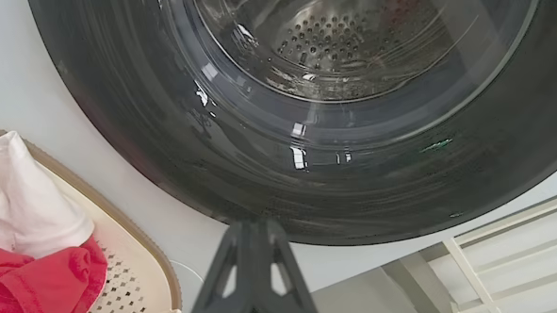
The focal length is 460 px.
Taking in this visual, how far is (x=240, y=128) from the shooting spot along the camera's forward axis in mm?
467

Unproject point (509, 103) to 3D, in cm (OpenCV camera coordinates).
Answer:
(20.5, -4.7, 41.0)

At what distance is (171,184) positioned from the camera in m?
0.47

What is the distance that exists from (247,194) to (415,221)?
17.3 centimetres

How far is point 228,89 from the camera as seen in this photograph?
45.2 centimetres

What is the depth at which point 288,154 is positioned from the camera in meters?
0.48

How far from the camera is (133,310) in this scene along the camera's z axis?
55.1cm

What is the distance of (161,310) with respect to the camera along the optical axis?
0.54 m

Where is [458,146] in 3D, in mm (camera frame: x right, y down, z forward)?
(173, -9, 440)

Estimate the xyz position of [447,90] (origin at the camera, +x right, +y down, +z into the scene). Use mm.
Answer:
(158, -61, 433)

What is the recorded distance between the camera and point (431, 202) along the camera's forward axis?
1.500 ft

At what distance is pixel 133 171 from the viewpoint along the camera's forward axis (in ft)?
1.66

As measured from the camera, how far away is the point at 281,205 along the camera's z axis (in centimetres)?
48.0
